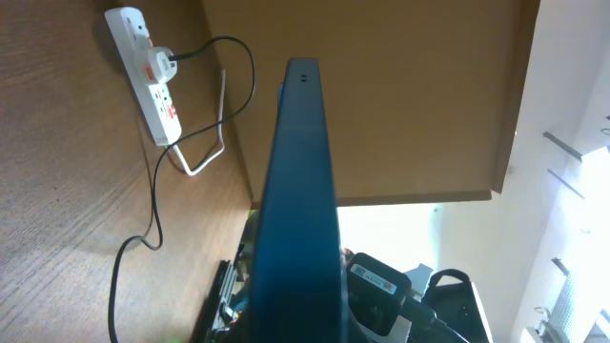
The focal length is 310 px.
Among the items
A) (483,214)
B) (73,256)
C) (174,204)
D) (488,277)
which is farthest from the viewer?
(488,277)

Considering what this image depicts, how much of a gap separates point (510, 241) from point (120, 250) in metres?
3.336

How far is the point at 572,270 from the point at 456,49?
9.135 feet

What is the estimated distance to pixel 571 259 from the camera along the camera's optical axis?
2560 mm

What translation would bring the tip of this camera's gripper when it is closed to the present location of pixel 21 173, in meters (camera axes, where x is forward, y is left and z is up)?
(0.194, 0.268, 0.032)

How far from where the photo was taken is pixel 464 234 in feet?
9.529

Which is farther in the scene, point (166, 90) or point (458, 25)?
point (458, 25)

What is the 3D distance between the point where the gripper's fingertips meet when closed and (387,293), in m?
0.127

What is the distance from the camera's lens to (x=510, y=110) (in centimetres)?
84.0

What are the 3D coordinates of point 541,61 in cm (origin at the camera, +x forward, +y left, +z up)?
(213.3, -164.4, 77.4)

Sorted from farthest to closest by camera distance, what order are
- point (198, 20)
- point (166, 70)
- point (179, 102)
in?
1. point (198, 20)
2. point (179, 102)
3. point (166, 70)

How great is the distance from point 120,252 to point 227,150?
47.0 centimetres

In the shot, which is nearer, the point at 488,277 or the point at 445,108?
the point at 445,108

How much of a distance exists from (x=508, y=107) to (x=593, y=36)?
1.950 metres

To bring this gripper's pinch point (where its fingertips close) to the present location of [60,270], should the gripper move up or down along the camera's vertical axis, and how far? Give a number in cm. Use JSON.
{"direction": "down", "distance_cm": 6.8}

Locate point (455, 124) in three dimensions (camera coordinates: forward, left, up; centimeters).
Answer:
(88.0, -42.6, 13.7)

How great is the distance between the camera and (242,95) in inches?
35.14

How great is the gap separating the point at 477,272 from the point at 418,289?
3.462m

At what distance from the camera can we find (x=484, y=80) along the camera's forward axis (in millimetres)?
817

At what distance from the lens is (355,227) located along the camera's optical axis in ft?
9.716

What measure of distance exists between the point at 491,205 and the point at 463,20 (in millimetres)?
2439

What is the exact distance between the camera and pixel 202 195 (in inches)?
26.30

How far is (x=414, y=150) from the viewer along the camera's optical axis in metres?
0.929

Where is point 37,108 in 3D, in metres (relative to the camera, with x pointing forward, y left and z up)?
(0.312, 0.273, 0.066)

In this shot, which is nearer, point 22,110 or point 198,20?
point 22,110

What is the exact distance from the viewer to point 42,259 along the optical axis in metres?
0.300

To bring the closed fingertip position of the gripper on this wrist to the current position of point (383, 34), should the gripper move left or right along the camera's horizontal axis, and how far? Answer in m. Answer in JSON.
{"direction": "right", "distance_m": 0.196}
